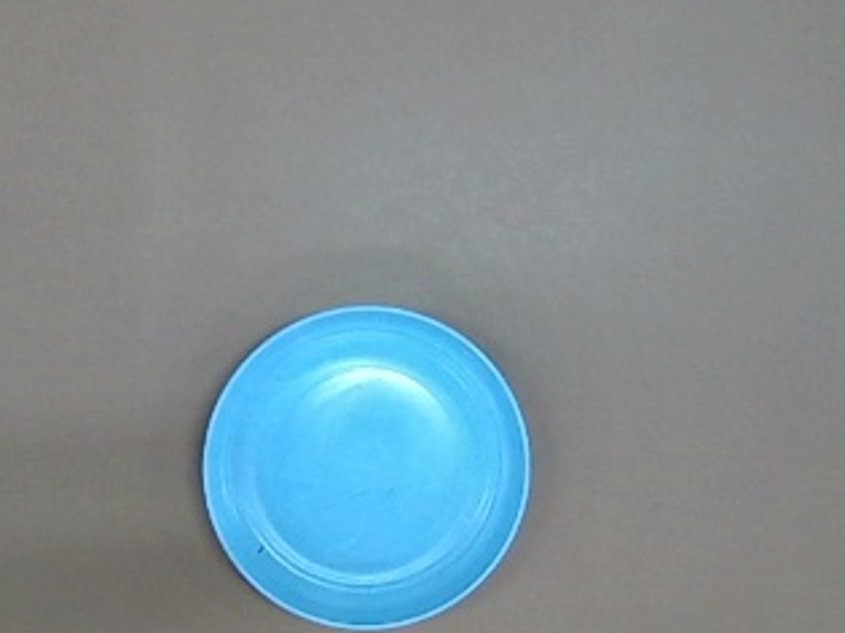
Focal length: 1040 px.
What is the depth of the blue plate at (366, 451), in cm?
63.6
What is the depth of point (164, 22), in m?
0.63
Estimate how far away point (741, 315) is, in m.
0.65
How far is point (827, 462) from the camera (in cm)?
66.2
